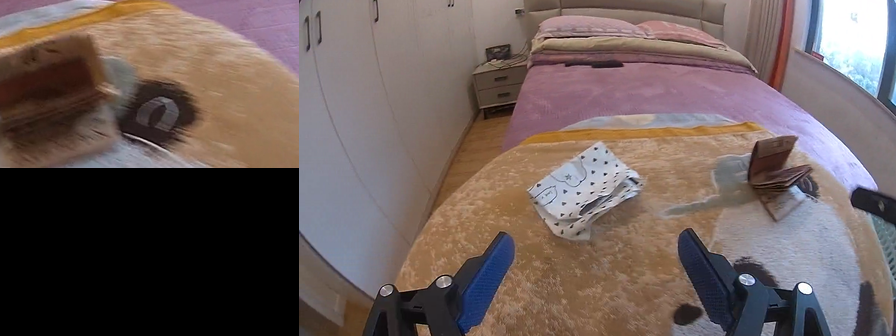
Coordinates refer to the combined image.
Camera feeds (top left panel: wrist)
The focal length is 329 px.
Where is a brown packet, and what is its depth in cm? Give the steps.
Location: (50, 96)
Opposite edges: (33, 44), (70, 159)
Size in the image = √((70 - 33)² + (159 - 44)²) = 121 px
Real size ≈ 7.6 cm
Distance from the camera = focal length × real size / size in the image = 329 × 7.6 / 121 = 20.7 cm
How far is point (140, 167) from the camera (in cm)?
19.1
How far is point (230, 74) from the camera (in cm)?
22.2
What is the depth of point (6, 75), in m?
0.206
